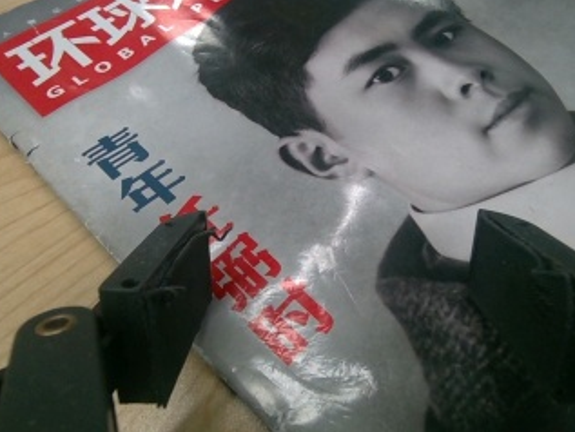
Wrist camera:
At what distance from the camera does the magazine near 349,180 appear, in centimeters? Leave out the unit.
12.2
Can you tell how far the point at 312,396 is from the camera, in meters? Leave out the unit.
0.093
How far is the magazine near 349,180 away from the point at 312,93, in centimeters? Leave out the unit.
3.9
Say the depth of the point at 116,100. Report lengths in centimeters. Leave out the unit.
14.5
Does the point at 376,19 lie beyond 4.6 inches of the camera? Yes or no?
Yes.
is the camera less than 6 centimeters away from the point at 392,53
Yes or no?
No.
